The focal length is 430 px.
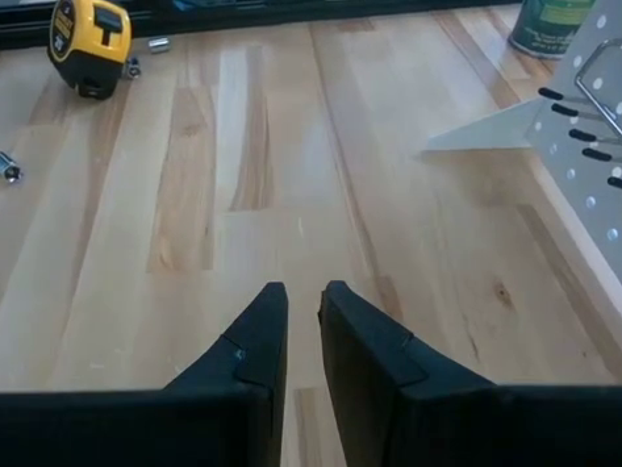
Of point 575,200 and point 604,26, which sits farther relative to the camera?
point 575,200

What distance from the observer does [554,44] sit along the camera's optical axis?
41.4cm

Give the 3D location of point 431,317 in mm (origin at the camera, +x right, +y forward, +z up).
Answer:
(68, 250, -48)

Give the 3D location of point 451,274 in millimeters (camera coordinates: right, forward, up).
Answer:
(85, 269, -25)

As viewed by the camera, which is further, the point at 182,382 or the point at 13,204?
the point at 13,204

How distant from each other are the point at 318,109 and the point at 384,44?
0.436 ft

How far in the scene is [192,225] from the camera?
11.51 inches

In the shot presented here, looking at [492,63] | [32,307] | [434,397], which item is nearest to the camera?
[434,397]

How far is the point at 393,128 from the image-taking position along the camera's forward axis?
0.361 metres

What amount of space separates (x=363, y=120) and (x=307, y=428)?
0.826 ft

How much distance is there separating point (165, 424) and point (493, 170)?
334 millimetres

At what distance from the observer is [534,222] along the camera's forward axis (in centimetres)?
29.5

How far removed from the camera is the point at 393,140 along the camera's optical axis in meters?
0.351

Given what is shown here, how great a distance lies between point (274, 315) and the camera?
0.276ft

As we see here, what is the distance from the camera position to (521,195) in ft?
1.022

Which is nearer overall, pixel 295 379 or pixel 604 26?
pixel 295 379

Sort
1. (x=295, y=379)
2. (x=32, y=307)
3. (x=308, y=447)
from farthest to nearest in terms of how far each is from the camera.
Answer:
(x=32, y=307) → (x=295, y=379) → (x=308, y=447)

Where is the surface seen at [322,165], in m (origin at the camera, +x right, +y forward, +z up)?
(0.008, 0.332, 0.053)

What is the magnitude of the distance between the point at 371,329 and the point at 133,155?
1.030ft

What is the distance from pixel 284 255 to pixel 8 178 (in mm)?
232

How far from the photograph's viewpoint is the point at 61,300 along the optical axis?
25.3 centimetres

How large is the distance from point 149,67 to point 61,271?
0.252m

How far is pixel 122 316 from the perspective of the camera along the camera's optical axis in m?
0.247
